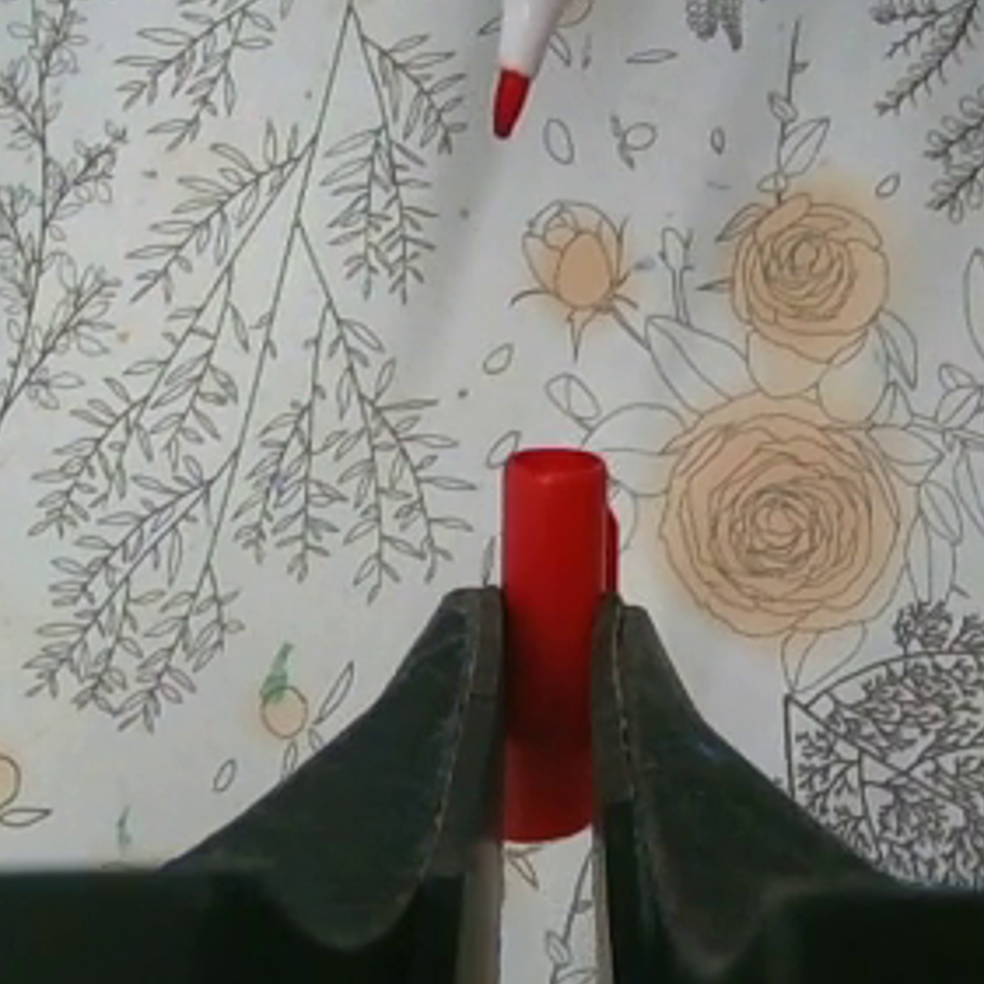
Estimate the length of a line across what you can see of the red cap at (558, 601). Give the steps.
Actual size ≈ 4.2 cm
Opposite edges: (558, 449), (558, 838)
Size in pixels = 838 − 449 = 389 px
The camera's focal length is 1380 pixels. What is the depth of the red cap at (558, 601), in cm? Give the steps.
Distance from the camera = focal length × actual size / size in pixels = 1380 × 4.2 / 389 = 14.9 cm
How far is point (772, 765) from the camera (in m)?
0.222
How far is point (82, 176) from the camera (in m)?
0.246
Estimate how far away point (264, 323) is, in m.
0.239
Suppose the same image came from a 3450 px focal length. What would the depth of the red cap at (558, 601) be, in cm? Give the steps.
Distance from the camera = focal length × actual size / size in pixels = 3450 × 4.2 / 389 = 37.2 cm
